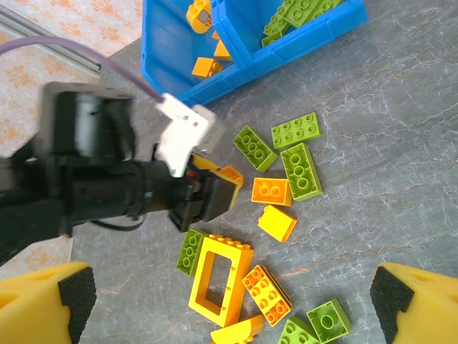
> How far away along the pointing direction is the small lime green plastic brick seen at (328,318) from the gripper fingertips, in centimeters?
Still 12.5 centimeters.
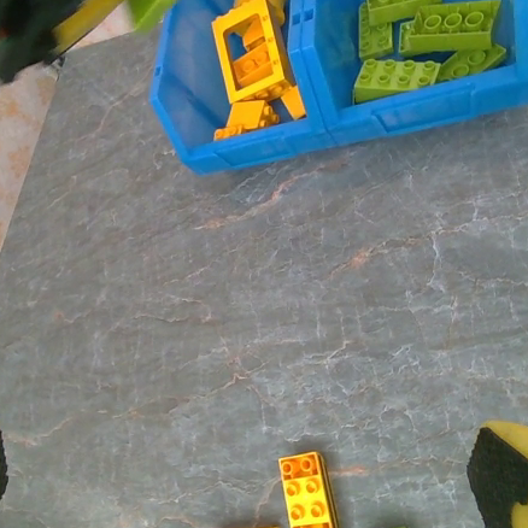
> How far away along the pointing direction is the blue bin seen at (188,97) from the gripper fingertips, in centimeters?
Still 43.1 centimeters.
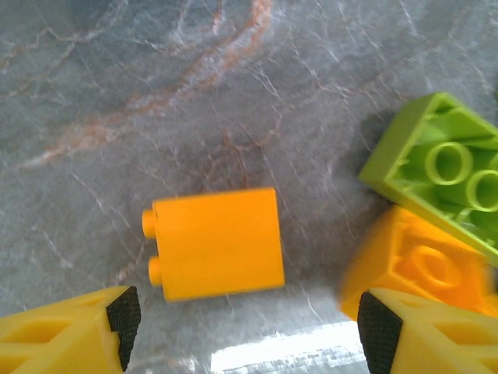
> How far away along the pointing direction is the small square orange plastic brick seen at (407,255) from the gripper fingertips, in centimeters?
Still 1.0 centimeters.
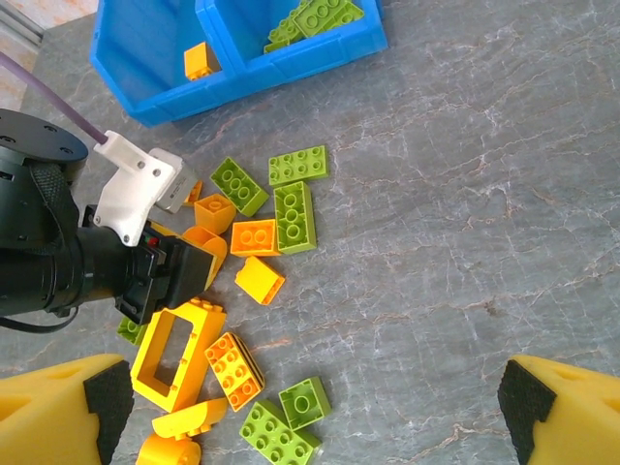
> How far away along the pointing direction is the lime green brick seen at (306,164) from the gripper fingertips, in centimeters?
Still 30.7 centimeters.
